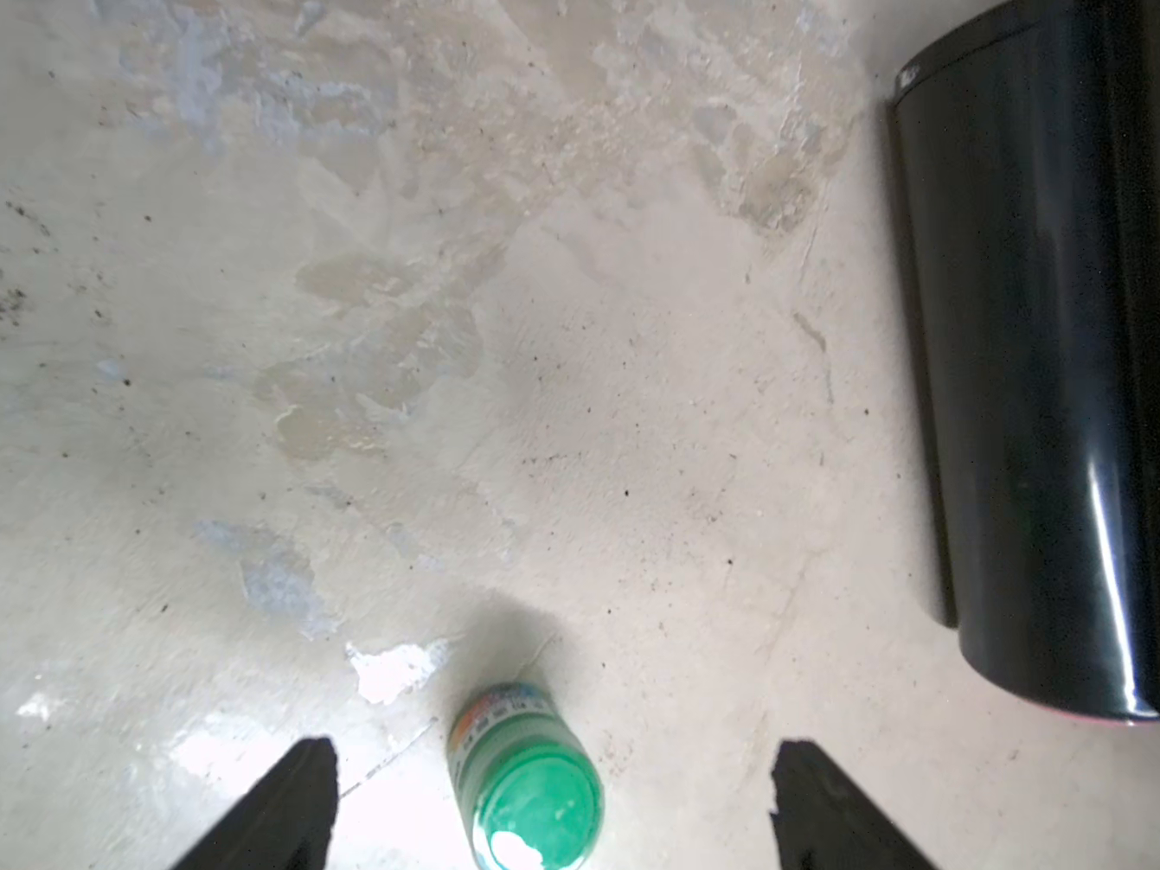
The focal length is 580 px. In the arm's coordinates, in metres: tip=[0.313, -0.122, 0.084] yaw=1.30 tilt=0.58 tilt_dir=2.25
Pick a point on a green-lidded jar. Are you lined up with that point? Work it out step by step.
Green-lidded jar: at (522, 770)
Going straight down, the gripper lands at: (473, 635)
Offset right in the picture ≈ 0.004 m
Offset up in the picture ≈ -0.020 m
Picture right, in the arm's axes = (cos(yaw), sin(yaw)) = (cos(1.30), sin(1.30)) = (0.267, 0.964)
Picture up, in the arm's axes = (-sin(yaw), cos(yaw)) = (-0.964, 0.267)
Move = offset right · picture right + offset up · picture up = 0.004 · (0.267, 0.964) + (-0.020) · (-0.964, 0.267) = (0.020, -0.001) m
Target = tip + move = (0.313, -0.122) + (0.020, -0.001) = (0.333, -0.123) m
Length of the move = √(0.020² + (-0.001)²) = 0.02002 m
Lined up (within 0.02 m)? 0.02002 ≥ 0.02, so no
